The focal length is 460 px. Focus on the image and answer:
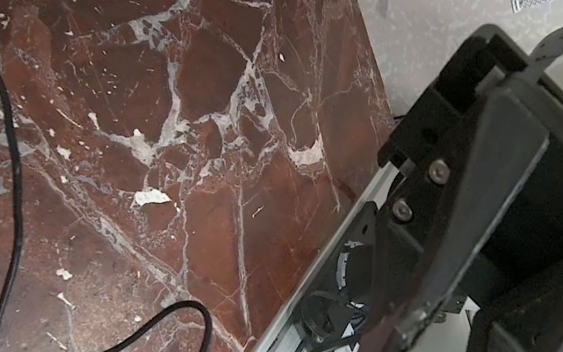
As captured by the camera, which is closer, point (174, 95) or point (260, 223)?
point (174, 95)

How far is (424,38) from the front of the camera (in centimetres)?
66.3

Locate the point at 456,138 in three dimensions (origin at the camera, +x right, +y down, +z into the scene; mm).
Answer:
(52, -10, 129)

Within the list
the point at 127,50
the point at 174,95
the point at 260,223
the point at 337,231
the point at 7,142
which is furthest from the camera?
the point at 337,231

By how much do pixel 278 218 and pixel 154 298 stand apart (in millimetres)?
145

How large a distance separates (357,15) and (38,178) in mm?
448

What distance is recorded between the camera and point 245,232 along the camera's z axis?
0.41 metres

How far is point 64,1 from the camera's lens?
31.7cm

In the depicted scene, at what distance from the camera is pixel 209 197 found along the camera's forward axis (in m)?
0.38

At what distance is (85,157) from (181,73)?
0.10m

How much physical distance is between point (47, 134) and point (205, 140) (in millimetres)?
116

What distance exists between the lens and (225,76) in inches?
16.26

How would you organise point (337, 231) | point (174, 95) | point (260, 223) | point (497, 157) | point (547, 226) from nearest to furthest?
point (497, 157) < point (547, 226) < point (174, 95) < point (260, 223) < point (337, 231)

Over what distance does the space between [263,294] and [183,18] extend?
0.22 meters

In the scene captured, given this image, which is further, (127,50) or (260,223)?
(260,223)

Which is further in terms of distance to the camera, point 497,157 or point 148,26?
point 148,26

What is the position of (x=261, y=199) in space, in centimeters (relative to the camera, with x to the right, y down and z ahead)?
(-1.5, 2.1, 42.7)

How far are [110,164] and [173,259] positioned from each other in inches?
2.96

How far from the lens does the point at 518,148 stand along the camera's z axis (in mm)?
113

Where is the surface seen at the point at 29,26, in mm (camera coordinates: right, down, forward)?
(-138, -77, 298)

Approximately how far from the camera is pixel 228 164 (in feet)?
1.32

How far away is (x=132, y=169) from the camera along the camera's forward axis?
0.34 metres

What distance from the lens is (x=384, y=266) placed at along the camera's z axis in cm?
13.5
